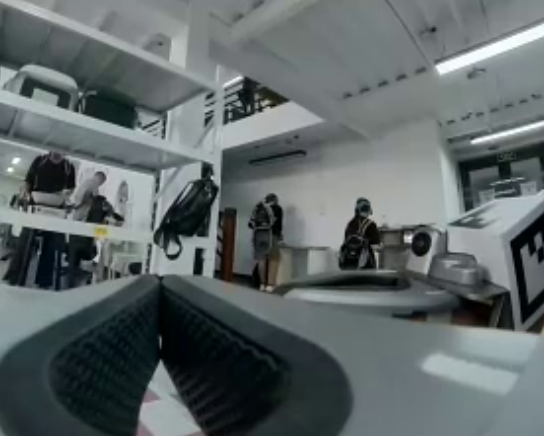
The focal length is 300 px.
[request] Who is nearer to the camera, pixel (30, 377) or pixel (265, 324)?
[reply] Pixel (30, 377), I think.
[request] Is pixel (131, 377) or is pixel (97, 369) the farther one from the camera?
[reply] That's pixel (131, 377).
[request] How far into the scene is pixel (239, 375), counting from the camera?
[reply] Approximately 0.083 m.
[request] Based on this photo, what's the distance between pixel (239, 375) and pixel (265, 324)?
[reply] I get 0.017 m.
